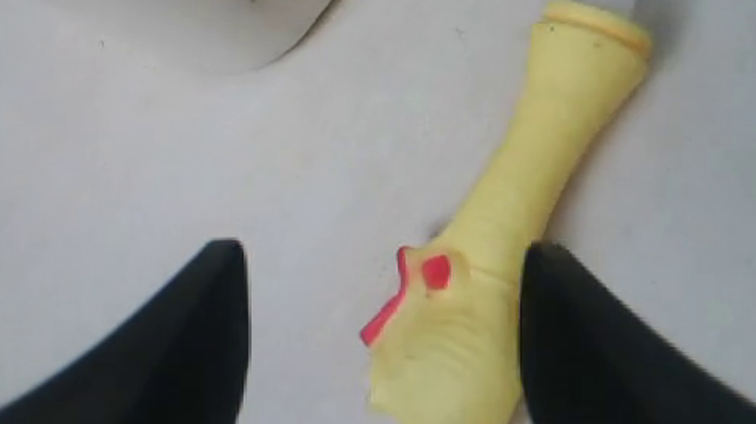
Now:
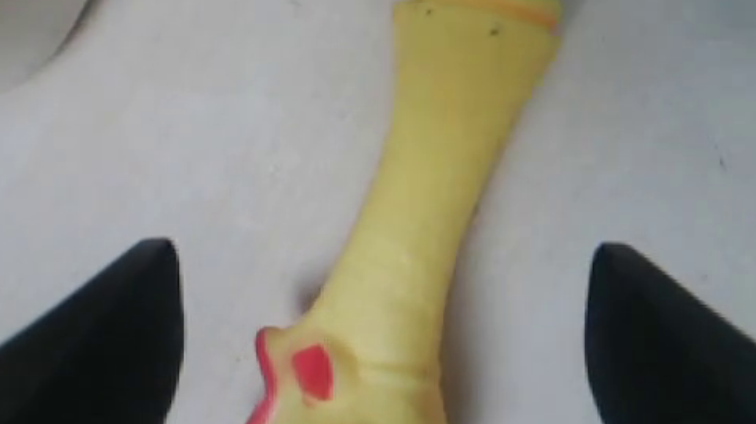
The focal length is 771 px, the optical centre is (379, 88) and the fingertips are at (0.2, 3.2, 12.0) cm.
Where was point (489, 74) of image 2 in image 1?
[590, 76]
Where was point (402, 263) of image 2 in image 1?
[510, 198]
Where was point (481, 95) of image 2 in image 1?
[583, 90]
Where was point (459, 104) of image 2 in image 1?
[566, 95]
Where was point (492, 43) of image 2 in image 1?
[594, 53]
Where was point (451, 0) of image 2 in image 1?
[569, 22]
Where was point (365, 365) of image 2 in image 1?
[475, 269]
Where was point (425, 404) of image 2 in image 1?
[514, 305]
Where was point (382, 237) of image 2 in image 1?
[499, 180]
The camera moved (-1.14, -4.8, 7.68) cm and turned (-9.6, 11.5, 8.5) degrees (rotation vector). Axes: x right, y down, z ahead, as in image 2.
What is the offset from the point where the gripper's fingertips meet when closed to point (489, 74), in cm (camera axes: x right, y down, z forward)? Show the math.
Match in image 1: (590, 76)
Lens distortion: small
Without the rotation = (590, 76) rotated by (9.6, -11.5, -8.5) degrees = (419, -72)
Shift in y = -72 - 74 = -146 px
Pixels from centre = -72 - 88 = -160 px
Depth = (focal length × move down - pixels from centre × move ahead) / shift = (771 × (-4.8) - (-160) × 7.68) / (-146) = (-3700.8 - (-1228.8)) / (-146) = -2472 / (-146) = 16.9 cm
Right of the camera = (x - centre x) × depth / focal length = (489 - 379) × 16.9 / 771 = 2.4 cm
Down from the camera = (y - centre y) × depth / focal length = (74 - 88) × 16.9 / 771 = -0.3 cm
Offset = (right, down, depth) - fingertips = (2.4, -0.3, 16.9) - (0.2, 3.2, 12.0) = (2.2, -3.5, 4.9) cm
Between the fingers? no
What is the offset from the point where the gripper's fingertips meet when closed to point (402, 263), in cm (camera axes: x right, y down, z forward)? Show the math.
Match in image 1: (510, 198)
Lens distortion: small
Without the rotation = (510, 198) rotated by (9.6, -11.5, -8.5) degrees = (359, 59)
Shift in y = 59 - 263 = -204 px
Pixels from centre = 59 - 88 = -29 px
Depth = (focal length × move down - pixels from centre × move ahead) / shift = (771 × (-4.8) - (-29) × 7.68) / (-204) = (-3700.8 - (-222.72)) / (-204) = -3478.08 / (-204) = 17.0 cm
Right of the camera = (x - centre x) × depth / focal length = (402 - 379) × 17.0 / 771 = 0.5 cm
Down from the camera = (y - centre y) × depth / focal length = (263 - 88) × 17.0 / 771 = 3.9 cm
Offset = (right, down, depth) - fingertips = (0.5, 3.9, 17.0) - (0.2, 3.2, 12.0) = (0.3, 0.7, 5.0) cm
Between the fingers? no
